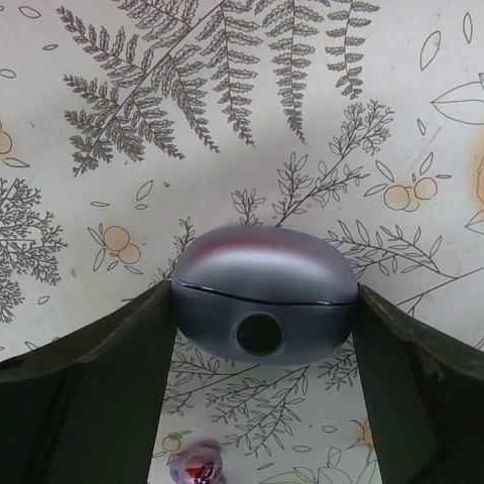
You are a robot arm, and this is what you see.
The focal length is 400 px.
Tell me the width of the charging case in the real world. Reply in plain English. In reality, the charging case is 0.059 m wide.
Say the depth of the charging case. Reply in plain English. From where the picture was taken, the charging case is about 0.122 m away.
